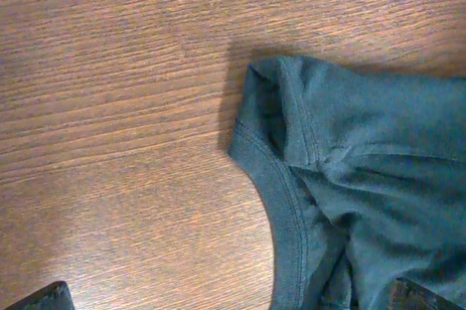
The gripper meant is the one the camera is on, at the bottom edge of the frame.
Input: do i go right to grab the garment at pixel 397,162? True or false?
Output: True.
Input: Along the gripper's pointing direction, would the garment at pixel 397,162 lie beyond a 9cm advance? True or false?
Output: True.
